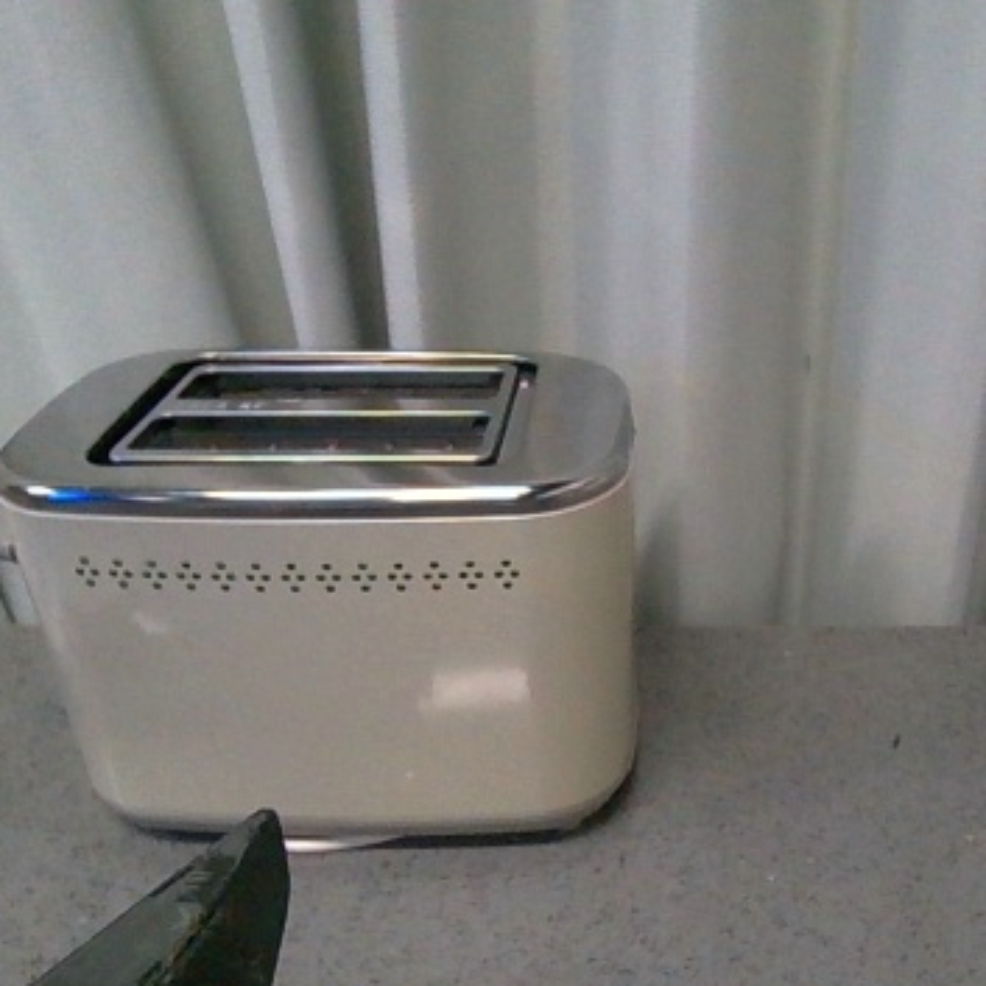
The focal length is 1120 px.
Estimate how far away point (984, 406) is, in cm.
59.4
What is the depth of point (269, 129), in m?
0.530
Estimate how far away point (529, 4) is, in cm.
54.4
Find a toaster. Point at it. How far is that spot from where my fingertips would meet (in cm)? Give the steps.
Where the fingertips would meet: at (717, 841), depth ≈ 10.0 cm
Toaster: at (333, 576), depth ≈ 41.8 cm
Ahead = object depth − fingertip depth = 41.8 − 10.0 = 31.8 cm
Right of the fingertips ≈ -11.9 cm
Down from the fingertips ≈ -2.8 cm
Straight-line distance = √(ahead² + right² + down²) = √(31.8² + (-11.9)² + (-2.8)²) = 34.1 cm
